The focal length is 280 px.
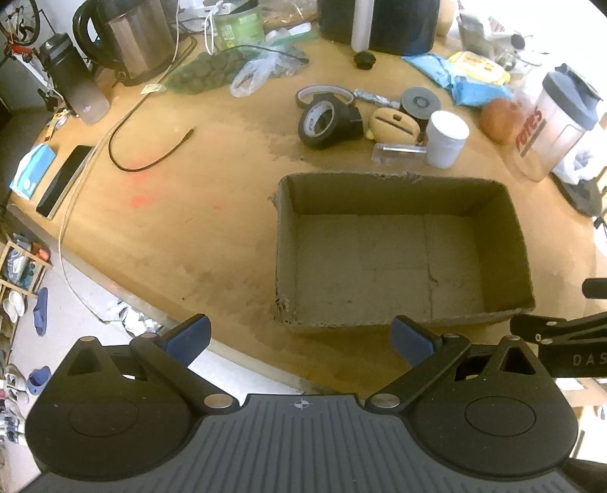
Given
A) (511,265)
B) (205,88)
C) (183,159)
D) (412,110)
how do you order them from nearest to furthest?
(511,265)
(412,110)
(183,159)
(205,88)

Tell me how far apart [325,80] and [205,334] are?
0.45 metres

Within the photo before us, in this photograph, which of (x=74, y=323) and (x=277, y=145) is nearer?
(x=277, y=145)

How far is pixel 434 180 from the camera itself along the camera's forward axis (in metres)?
0.24

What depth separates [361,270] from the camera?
0.28 m

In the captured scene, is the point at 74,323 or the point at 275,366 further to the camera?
the point at 74,323

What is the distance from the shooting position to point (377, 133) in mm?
326

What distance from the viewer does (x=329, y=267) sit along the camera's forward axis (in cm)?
28.3

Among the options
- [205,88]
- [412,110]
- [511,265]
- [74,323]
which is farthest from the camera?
[74,323]

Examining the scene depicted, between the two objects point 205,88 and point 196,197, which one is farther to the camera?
point 205,88

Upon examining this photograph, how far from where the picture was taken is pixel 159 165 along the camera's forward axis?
35.9 centimetres

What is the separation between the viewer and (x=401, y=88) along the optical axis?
15.75 inches

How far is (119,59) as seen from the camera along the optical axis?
1.317 ft

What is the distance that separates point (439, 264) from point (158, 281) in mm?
313

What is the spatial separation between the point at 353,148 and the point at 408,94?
0.383ft

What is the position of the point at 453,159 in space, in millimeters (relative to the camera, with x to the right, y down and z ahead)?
(196, -120, 311)

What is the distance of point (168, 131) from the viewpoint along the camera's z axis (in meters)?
0.39

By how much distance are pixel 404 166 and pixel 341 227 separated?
128 mm

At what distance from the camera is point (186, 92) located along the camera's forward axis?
417 millimetres

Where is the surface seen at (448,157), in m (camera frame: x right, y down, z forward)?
(0.186, -0.121, 0.307)

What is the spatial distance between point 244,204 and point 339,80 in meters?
0.28

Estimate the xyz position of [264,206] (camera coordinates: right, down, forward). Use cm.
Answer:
(-4.1, -5.4, 32.1)

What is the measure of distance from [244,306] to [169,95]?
0.43 metres
